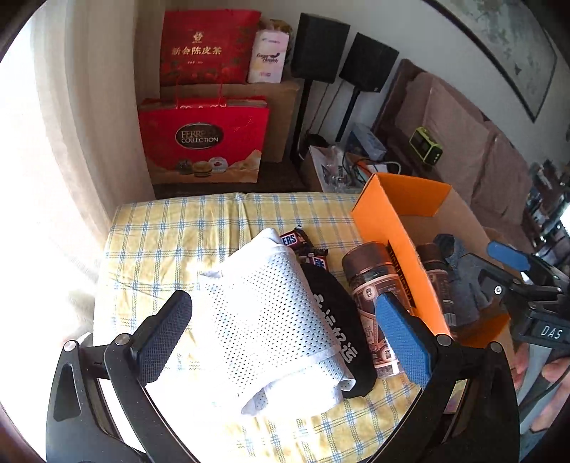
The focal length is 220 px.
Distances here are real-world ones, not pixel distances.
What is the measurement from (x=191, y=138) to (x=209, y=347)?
45.1cm

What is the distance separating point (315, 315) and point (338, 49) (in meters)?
0.692

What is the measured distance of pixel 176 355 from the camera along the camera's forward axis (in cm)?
18.7

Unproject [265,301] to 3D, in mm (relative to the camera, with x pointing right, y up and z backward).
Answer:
(-16, -64, -187)

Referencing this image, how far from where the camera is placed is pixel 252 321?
0.611ft

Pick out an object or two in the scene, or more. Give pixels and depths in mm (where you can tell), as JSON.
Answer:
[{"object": "cardboard box", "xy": [392, 228], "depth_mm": 261}, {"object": "black printed pouch", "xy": [338, 310], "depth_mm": 244}, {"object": "loose coffee jar", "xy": [371, 285], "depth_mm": 227}, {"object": "white mesh cloth", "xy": [271, 321]}]

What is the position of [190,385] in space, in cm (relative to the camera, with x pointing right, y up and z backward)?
(-9.6, -16.1, -17.0)

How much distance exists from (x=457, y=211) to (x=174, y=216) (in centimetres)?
53.2

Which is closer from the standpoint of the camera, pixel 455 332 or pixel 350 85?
pixel 455 332

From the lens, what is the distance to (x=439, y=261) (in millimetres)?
256

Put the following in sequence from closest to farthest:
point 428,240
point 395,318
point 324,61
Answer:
1. point 395,318
2. point 428,240
3. point 324,61

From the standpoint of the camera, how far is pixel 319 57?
19.63 inches

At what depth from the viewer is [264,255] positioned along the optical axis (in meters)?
0.209

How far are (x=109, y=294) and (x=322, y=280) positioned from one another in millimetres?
270

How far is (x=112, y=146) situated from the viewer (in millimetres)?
284

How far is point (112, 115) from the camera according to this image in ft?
0.800

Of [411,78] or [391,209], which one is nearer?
[391,209]

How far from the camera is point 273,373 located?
0.508 feet
